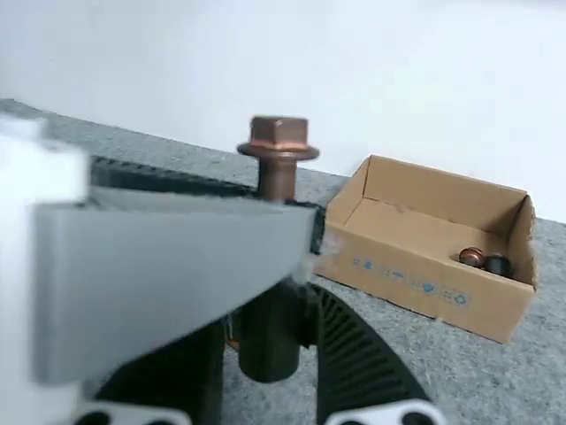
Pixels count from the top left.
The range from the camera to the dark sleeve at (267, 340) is 11.3cm.
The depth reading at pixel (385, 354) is 9.3cm.
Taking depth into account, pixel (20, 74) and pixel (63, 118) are 9.9cm apart.
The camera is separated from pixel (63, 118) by 62.6cm.
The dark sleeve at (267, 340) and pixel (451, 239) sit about 31.5cm from each other.
